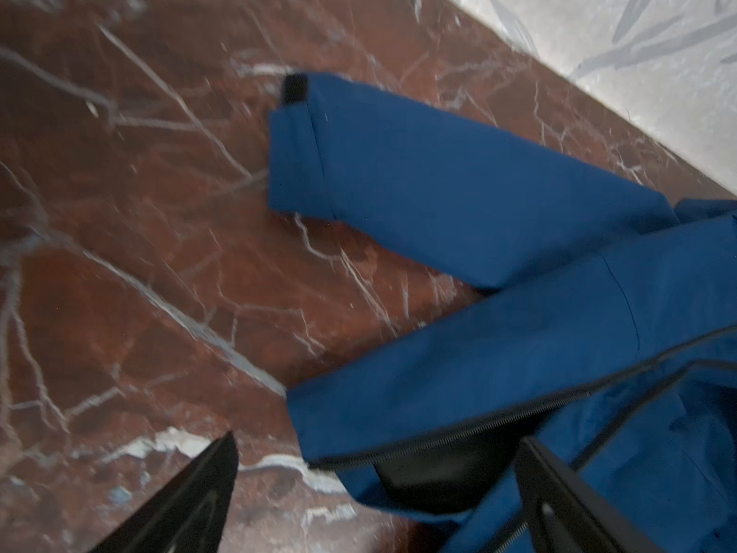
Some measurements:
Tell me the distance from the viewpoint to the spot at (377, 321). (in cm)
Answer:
approximately 25.3 cm
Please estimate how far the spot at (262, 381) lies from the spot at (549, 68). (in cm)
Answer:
approximately 48.5 cm
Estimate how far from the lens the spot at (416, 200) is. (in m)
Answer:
approximately 0.262 m
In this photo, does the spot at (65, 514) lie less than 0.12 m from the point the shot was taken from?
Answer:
nope
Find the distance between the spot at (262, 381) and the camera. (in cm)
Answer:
approximately 21.6 cm
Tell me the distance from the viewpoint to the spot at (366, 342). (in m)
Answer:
approximately 0.246 m
